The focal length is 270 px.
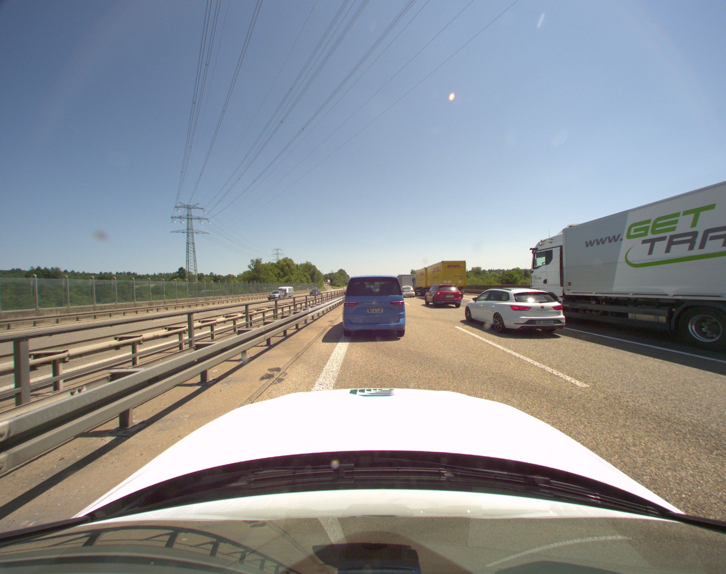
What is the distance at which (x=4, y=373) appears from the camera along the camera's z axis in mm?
3716

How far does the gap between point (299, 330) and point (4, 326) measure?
2321cm

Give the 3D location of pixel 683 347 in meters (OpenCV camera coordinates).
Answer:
(7.27, 1.41, 6.27)

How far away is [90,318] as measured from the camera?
76.2 feet

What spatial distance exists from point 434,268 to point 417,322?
21778 millimetres

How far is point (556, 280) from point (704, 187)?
523 cm

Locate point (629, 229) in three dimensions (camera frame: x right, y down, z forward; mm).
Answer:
(7538, -1590, 7840)

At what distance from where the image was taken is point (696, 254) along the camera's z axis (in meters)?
6.21

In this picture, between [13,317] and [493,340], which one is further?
[13,317]

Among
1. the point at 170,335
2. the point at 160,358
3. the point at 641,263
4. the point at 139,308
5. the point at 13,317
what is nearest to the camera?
the point at 160,358

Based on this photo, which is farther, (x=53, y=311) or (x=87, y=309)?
(x=87, y=309)

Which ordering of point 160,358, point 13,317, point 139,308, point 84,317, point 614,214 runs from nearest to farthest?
point 160,358
point 614,214
point 13,317
point 84,317
point 139,308

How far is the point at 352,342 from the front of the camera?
7645 millimetres

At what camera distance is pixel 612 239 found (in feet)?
27.2

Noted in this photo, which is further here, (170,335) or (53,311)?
(53,311)

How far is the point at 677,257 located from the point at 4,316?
33.3m

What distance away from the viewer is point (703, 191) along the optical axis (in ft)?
20.1

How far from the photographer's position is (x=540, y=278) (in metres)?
11.9

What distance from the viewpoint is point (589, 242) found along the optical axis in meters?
9.08

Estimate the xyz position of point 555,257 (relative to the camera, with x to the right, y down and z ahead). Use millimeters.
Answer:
(7551, -1102, 10925)

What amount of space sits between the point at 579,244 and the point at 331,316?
34.0 feet

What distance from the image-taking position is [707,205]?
6.04 m

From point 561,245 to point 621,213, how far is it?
108 inches
